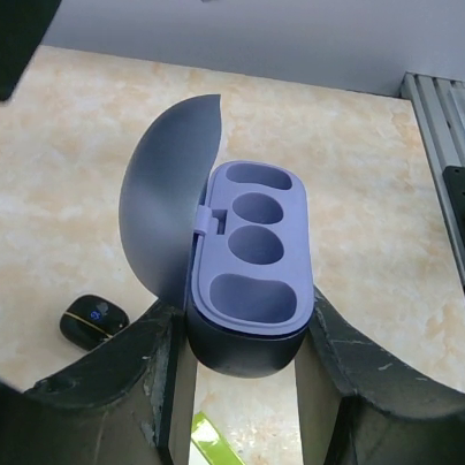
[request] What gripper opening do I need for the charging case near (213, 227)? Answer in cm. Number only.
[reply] 5.8
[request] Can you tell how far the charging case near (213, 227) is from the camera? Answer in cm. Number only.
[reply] 11.9
